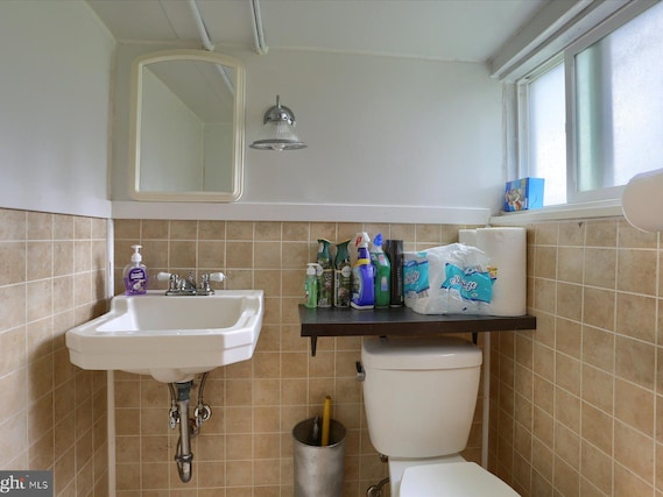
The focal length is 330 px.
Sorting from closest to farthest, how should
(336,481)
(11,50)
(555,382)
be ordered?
(11,50), (555,382), (336,481)

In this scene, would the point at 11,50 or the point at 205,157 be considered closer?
the point at 11,50

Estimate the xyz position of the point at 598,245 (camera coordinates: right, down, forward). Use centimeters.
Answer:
(78, -1, 93)

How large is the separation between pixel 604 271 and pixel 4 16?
174cm

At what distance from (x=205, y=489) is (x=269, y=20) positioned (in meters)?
1.92

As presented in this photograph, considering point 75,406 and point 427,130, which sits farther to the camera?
point 427,130

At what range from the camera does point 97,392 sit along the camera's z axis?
1.33m

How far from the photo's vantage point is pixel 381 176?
1464mm

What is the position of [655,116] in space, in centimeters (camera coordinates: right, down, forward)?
(94, -38, 92)

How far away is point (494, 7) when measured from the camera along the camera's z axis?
1168mm

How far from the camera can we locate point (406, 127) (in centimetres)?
147

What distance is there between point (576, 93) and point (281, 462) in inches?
74.3

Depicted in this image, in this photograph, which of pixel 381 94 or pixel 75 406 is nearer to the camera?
pixel 75 406

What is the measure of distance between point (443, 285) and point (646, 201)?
0.66 m

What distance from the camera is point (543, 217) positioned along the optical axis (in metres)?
1.15

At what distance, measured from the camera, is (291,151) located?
4.71 feet

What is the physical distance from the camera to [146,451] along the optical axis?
4.65ft

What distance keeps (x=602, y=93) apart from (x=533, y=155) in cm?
38

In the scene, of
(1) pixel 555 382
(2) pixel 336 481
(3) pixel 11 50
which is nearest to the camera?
(3) pixel 11 50

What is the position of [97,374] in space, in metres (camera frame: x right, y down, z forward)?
(-0.91, 0.49, 1.33)

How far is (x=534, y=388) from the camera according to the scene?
1.18 m

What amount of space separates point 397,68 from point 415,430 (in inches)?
58.5

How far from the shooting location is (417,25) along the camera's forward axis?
4.16ft
